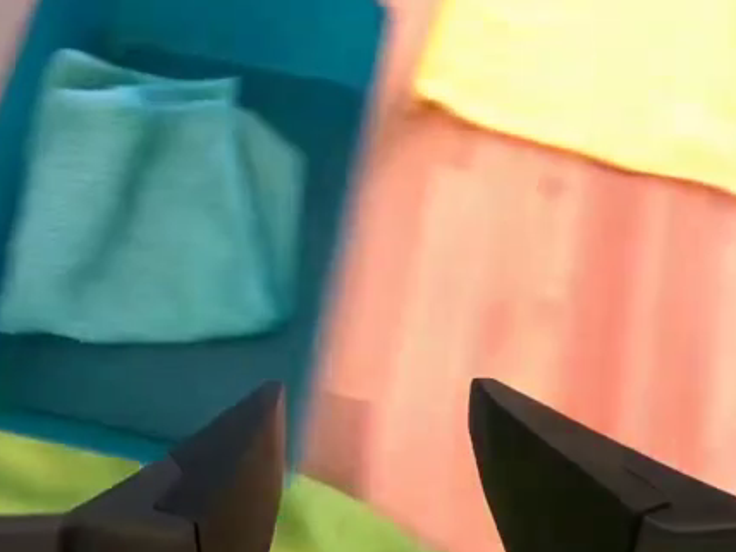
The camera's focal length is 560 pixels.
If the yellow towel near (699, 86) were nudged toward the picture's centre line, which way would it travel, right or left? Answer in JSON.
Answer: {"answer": "left"}
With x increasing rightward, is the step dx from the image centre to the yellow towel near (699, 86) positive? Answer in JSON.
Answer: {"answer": "yes"}
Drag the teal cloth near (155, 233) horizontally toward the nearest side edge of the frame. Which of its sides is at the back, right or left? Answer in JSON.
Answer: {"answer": "right"}
